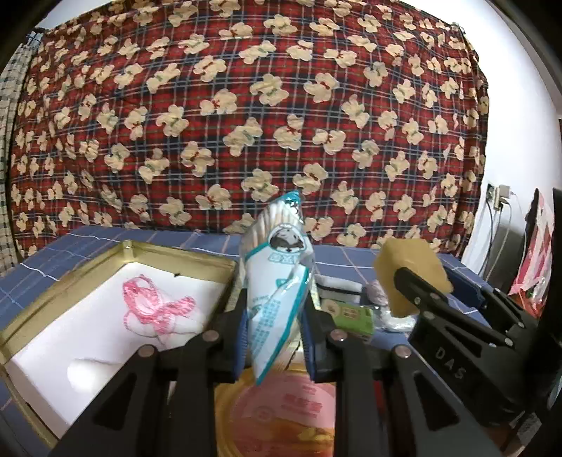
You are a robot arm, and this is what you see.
Estimate depth: pixel (x=157, y=303).
A: 0.172m B: 0.282m
A: 0.172m
Camera-to-pixel (x=305, y=333) range?
A: 0.055m B: 0.086m
B: 0.086m
What is the true 3D distance from pixel (x=259, y=256) to pixel (x=157, y=303)?
A: 0.242m B: 0.466m C: 0.126m D: 0.065m
C: 0.126m
Depth reading at pixel (x=259, y=256)?
A: 0.042m B: 0.026m C: 0.115m D: 0.070m
C: 0.115m
Kindly provide the distance between pixel (x=371, y=74) and pixel (x=335, y=309).
A: 1.014m B: 0.500m C: 0.246m
B: 0.500m
Of pixel (x=335, y=309) and pixel (x=402, y=240), which sits deeper in the scene?
A: pixel (x=402, y=240) B: pixel (x=335, y=309)
B: pixel (x=335, y=309)
How far is pixel (x=264, y=115) from me, looking through this camera?
A: 0.765m B: 1.552m C: 0.377m D: 0.186m
C: 0.377m
